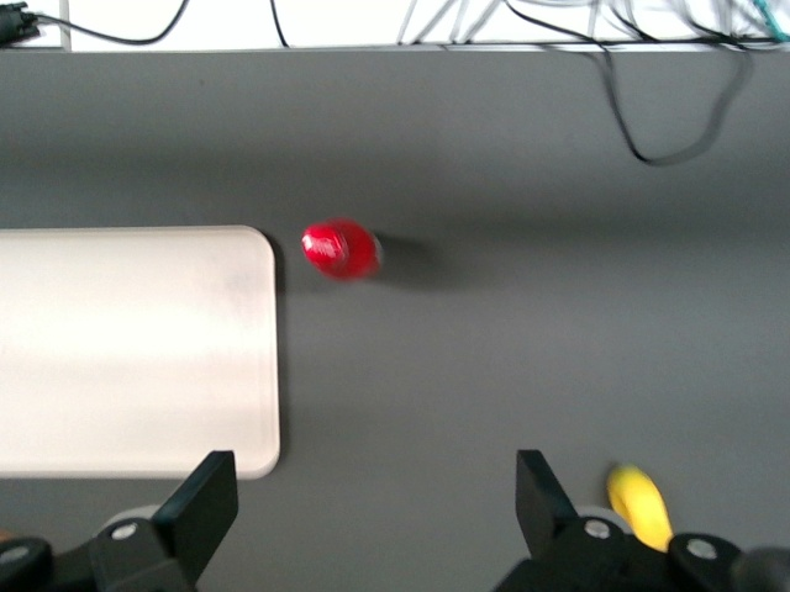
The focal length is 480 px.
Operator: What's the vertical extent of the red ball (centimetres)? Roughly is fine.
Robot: 18
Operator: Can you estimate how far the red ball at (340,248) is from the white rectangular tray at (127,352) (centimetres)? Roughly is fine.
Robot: 33
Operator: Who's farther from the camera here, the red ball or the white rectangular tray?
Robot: white rectangular tray
